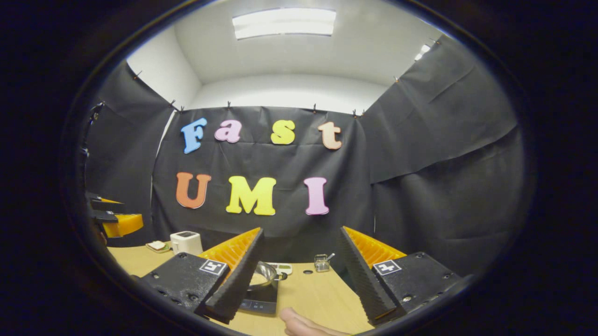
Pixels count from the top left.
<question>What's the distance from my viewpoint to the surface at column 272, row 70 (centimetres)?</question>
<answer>219 centimetres</answer>
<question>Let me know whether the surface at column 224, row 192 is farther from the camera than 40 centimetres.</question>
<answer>yes</answer>
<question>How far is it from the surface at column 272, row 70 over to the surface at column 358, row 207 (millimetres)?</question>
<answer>2901 millimetres</answer>
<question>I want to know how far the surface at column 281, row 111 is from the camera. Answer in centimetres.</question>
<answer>136 centimetres</answer>
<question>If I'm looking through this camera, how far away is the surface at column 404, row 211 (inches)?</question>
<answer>28 inches</answer>
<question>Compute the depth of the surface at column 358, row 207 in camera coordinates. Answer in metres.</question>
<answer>1.04 metres</answer>
